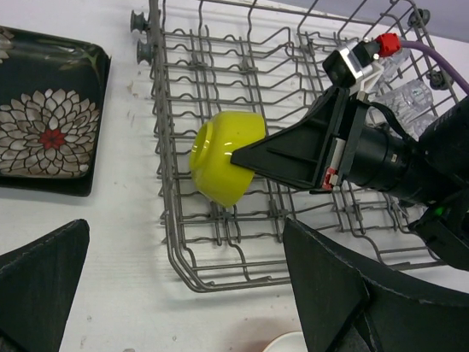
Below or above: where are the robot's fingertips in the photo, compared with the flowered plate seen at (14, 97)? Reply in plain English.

The robot's fingertips appear below the flowered plate seen at (14, 97) in the photo.

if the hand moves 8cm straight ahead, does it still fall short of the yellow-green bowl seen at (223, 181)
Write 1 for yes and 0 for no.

1

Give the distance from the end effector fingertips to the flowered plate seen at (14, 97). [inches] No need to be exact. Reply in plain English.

From the fingertips, the distance to the flowered plate seen at (14, 97) comes to 14in.

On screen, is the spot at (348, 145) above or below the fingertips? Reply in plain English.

The spot at (348, 145) appears above the fingertips in the 2D image.

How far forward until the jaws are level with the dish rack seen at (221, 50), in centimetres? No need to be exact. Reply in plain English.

Moving straight along its axis, the tool tip reaches the level of the dish rack seen at (221, 50) after 43cm.

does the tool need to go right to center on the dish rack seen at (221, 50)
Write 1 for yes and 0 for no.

1

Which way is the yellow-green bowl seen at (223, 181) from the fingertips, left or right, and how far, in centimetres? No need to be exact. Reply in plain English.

The arm's lateral step to align the jaws with the yellow-green bowl seen at (223, 181) is 3cm right.

